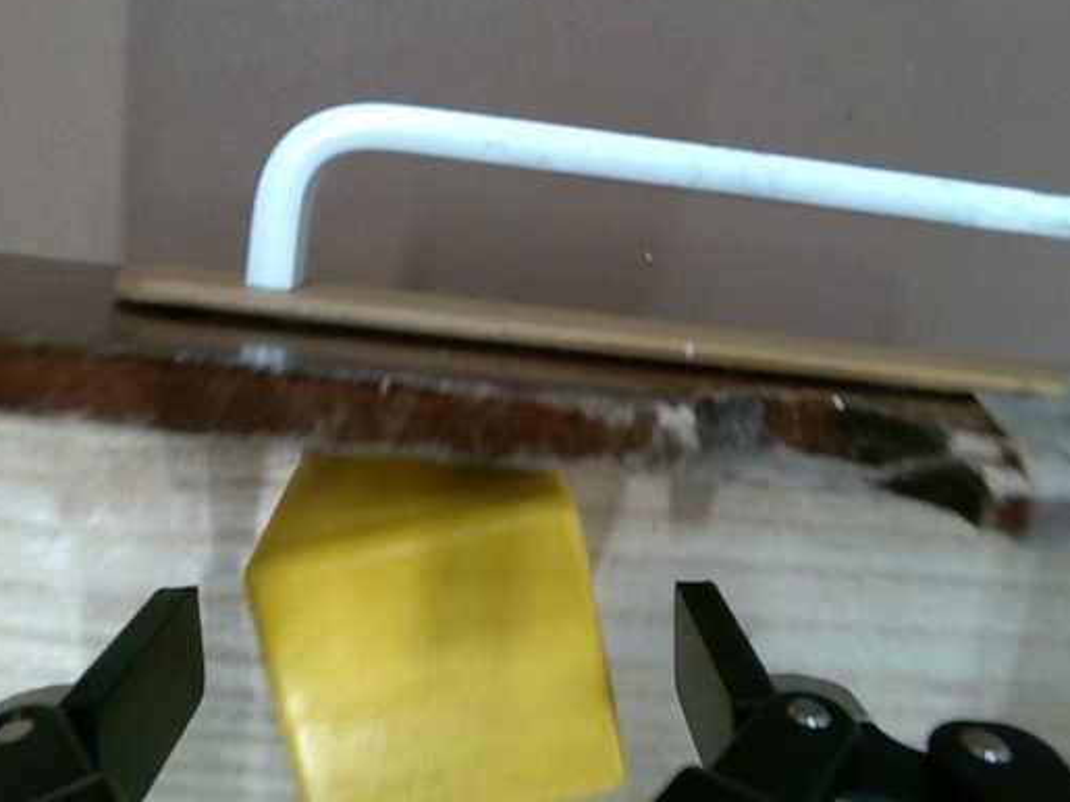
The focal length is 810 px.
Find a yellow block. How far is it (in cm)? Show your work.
Position in the image: (424, 603)
Opposite edges: (265, 655), (595, 603)
Apparent size = √((595 - 265)² + (655 - 603)²) = 334 px
Real size ≈ 4.8 cm
Distance = focal length · real size / apparent size = 810 · 4.8 / 334 = 11.6 cm
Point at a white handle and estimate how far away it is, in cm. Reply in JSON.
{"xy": [383, 127], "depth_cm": 12.2}
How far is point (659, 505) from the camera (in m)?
0.168
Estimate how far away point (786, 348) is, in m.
0.124
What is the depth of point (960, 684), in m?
0.182
